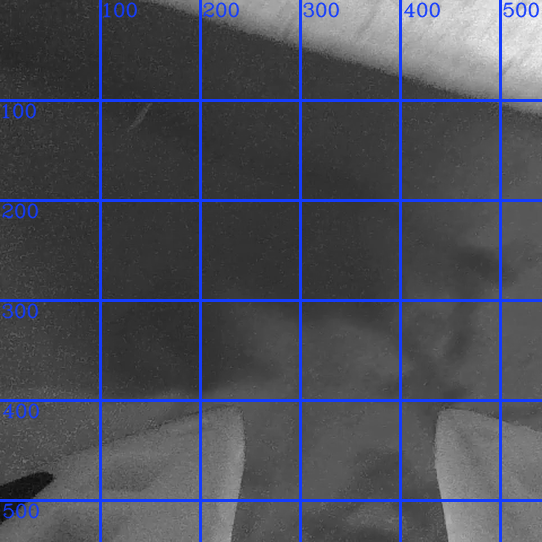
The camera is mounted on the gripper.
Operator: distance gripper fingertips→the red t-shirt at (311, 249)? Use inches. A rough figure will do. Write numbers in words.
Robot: Two inches
